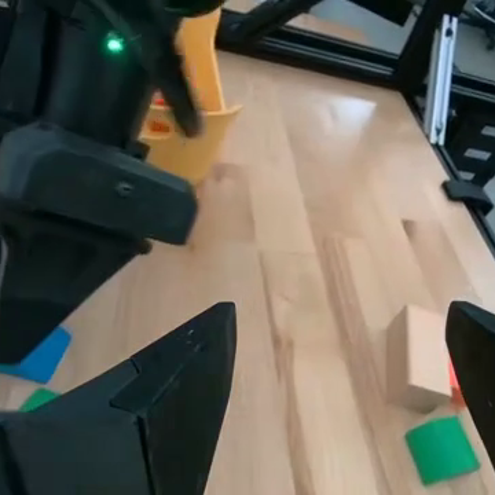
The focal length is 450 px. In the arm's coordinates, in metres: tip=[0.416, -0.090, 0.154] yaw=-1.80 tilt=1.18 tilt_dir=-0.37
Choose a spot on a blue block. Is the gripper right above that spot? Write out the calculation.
Blue block: at (37, 366)
Where the gripper would land: below the image
Offset right in the image ≈ -0.103 m
Offset up in the image ≈ 0.057 m
Image right, in the arm's axes = (cos(yaw), sin(yaw)) = (cos(-1.80), sin(-1.80)) = (-0.227, -0.974)
Image up, in the arm's axes = (-sin(yaw), cos(yaw)) = (0.974, -0.227)
Move = offset right · image right + offset up · image up = -0.103 · (-0.227, -0.974) + 0.057 · (0.974, -0.227) = (0.079, 0.087) m
Goal = tip + move = (0.416, -0.090) + (0.079, 0.087) = (0.495, -0.003) m
Distance to move = √(0.079² + 0.087²) = 0.118 m
Lined up (within 0.02 m)? 0.118 ≥ 0.02, so no
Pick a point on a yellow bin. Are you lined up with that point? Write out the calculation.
Yellow bin: at (183, 156)
Where the gripper would land: below the image
Offset right in the image ≈ -0.061 m
Offset up in the image ≈ 0.193 m
Image right, in the arm's axes = (cos(yaw), sin(yaw)) = (cos(-1.80), sin(-1.80)) = (-0.227, -0.974)
Image up, in the arm's axes = (-sin(yaw), cos(yaw)) = (0.974, -0.227)
Move = offset right · image right + offset up · image up = -0.061 · (-0.227, -0.974) + 0.193 · (0.974, -0.227) = (0.202, 0.016) m
Goal = tip + move = (0.416, -0.090) + (0.202, 0.016) = (0.618, -0.074) m
Distance to move = √(0.202² + 0.016²) = 0.203 m
Lined up (within 0.02 m)? 0.203 ≥ 0.02, so no
